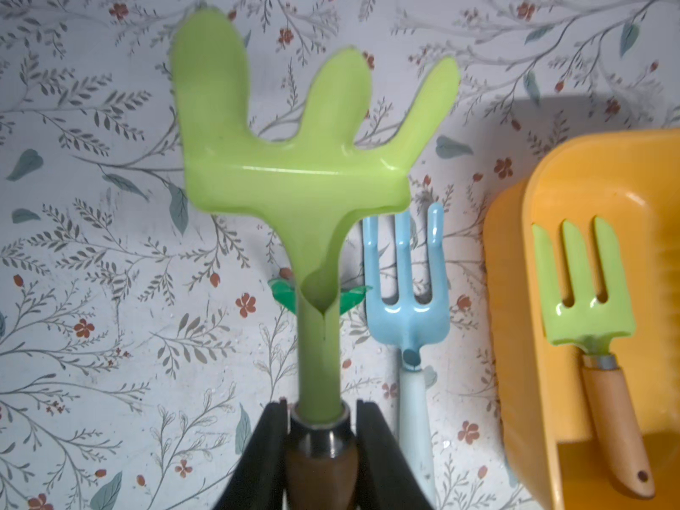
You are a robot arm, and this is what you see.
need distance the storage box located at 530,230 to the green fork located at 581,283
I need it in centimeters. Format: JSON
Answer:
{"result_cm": 9.7}
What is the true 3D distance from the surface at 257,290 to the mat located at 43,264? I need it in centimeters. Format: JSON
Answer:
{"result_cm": 17.2}
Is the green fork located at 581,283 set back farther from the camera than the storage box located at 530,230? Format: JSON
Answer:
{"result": true}
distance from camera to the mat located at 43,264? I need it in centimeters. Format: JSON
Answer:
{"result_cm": 20.9}
